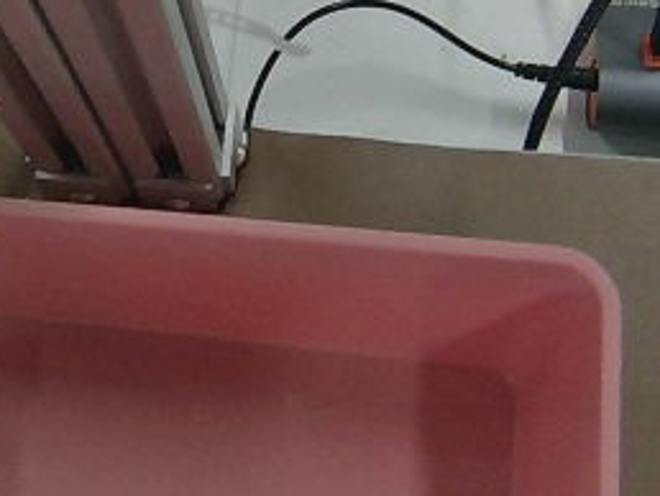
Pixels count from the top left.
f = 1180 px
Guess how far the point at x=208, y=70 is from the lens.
approximately 33.3 cm

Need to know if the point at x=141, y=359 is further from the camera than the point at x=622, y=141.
no

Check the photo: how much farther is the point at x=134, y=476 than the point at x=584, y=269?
approximately 8.7 cm

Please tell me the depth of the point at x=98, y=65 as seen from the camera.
approximately 29.7 cm

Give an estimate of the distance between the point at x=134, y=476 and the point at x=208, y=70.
approximately 13.2 cm

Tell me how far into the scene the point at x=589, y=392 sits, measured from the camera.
approximately 29.0 cm

